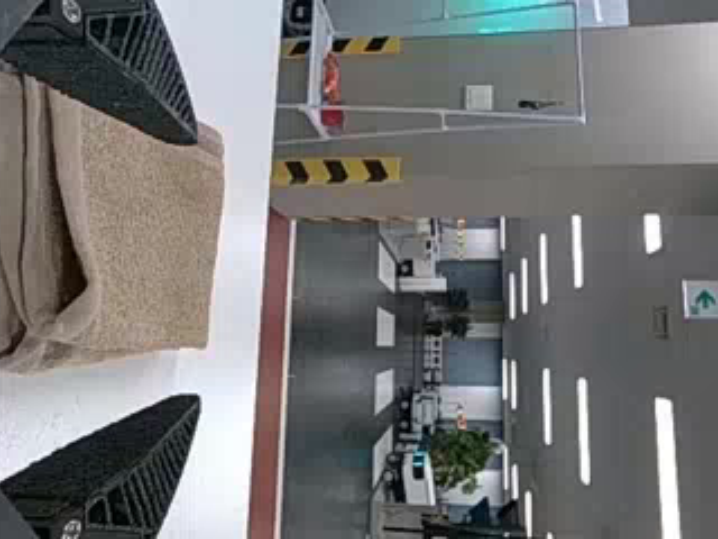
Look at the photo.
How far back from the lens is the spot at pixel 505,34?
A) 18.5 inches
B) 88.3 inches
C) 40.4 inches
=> B) 88.3 inches
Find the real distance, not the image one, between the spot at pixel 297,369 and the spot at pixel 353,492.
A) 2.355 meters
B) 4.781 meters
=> A) 2.355 meters
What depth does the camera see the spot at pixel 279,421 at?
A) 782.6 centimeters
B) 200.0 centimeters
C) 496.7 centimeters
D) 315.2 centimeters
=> D) 315.2 centimeters
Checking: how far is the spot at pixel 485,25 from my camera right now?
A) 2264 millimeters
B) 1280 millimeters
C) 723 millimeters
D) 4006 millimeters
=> A) 2264 millimeters
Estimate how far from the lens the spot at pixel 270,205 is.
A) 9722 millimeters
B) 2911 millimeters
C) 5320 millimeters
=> B) 2911 millimeters
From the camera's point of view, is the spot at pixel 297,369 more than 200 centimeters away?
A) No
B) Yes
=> B) Yes
